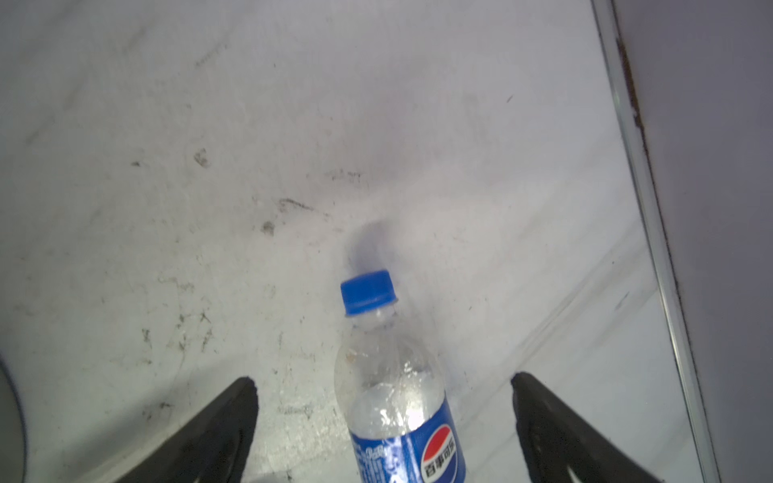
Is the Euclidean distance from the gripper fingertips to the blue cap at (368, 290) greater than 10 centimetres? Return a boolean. false
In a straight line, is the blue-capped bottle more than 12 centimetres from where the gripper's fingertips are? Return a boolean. false
